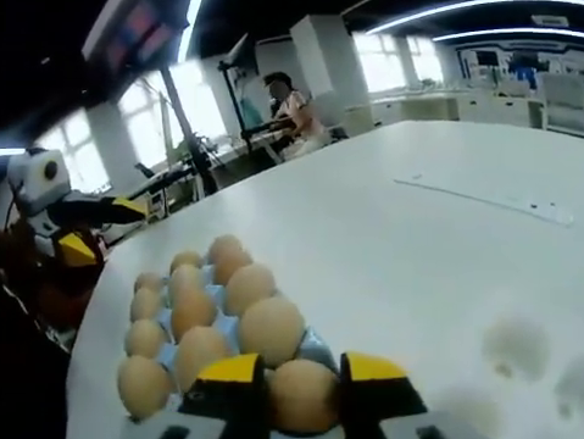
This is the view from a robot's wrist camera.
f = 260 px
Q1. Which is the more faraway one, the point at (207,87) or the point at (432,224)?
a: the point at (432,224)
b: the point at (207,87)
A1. b

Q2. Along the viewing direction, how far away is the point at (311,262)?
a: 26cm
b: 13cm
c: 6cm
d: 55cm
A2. a

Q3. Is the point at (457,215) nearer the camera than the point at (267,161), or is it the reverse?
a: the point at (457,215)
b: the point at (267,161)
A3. a

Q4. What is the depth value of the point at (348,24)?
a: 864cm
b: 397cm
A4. b

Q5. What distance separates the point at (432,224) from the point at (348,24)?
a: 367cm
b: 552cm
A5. b

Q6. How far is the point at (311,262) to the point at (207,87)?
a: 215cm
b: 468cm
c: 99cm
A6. b

